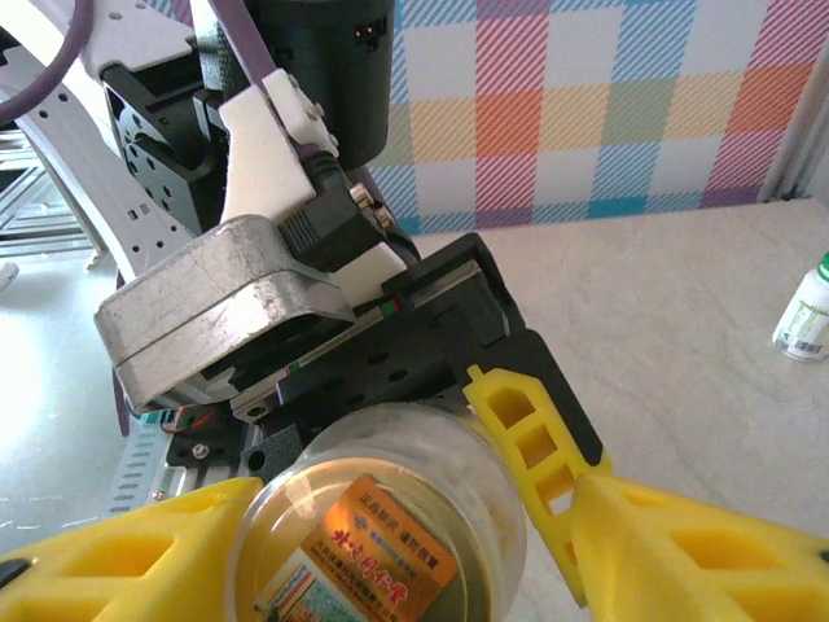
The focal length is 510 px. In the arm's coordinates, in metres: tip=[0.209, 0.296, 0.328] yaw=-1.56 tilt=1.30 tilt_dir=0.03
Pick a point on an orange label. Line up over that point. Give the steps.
Orange label: at (376, 544)
Going straight down, the gripper lands at: (416, 504)
Error right in the picture ~ -0.004 m
Error up in the picture ~ -0.015 m
Picture right, in the arm's axes = (cos(yaw), sin(yaw)) = (cos(-1.56), sin(-1.56)) = (0.011, -1.000)
Picture up, in the arm's axes = (-sin(yaw), cos(yaw)) = (1.000, 0.011)
Move = error right * picture right + error up * picture up = -0.004 * (0.011, -1.000) + (-0.015) * (1.000, 0.011) = (-0.015, 0.004) m
Goal = tip + move = (0.209, 0.296) + (-0.015, 0.004) = (0.194, 0.300) m
Distance to move = sqrt((-0.015)**2 + 0.004**2) = 0.016 m
Lined up to begin with (within 0.02 m)? 0.016 < 0.02, so yes
